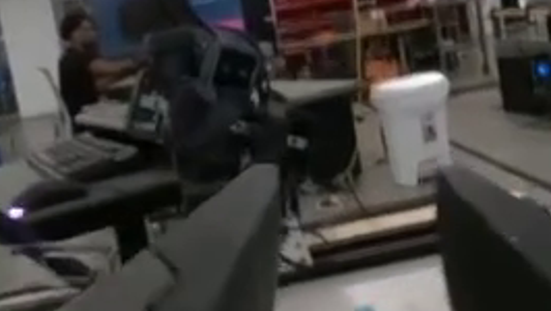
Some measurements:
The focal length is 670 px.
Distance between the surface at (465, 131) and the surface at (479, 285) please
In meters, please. Close to 5.025 m.
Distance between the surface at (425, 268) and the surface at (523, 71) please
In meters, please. Close to 4.568 m.
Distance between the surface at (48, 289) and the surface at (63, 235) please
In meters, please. Close to 0.335 m.
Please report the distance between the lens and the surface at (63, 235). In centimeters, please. Approximately 109.1 cm.
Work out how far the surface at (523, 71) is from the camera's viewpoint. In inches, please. Roughly 194.8 in from the viewpoint.
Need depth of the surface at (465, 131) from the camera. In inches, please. 193.6 in.
